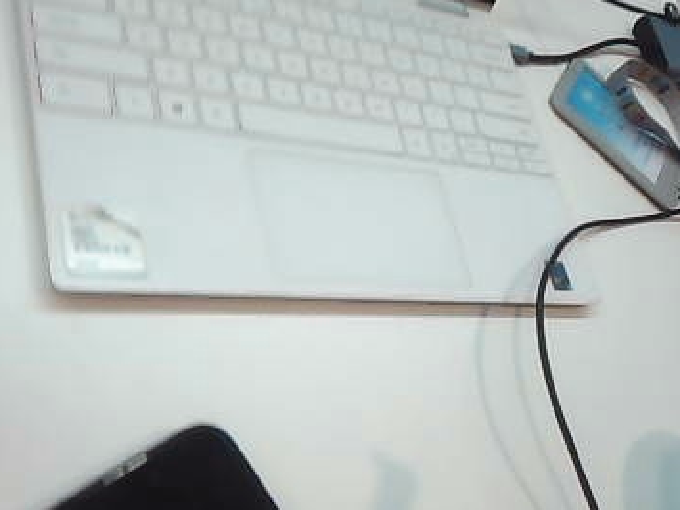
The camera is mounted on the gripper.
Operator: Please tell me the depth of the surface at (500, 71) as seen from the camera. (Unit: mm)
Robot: 533
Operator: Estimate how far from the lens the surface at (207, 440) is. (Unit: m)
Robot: 0.310
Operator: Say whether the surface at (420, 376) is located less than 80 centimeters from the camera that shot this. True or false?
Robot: True.
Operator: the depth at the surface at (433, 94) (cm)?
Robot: 48.7
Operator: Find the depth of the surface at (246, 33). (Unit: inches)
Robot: 17.1
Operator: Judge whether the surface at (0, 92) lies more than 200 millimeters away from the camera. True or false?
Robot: True.
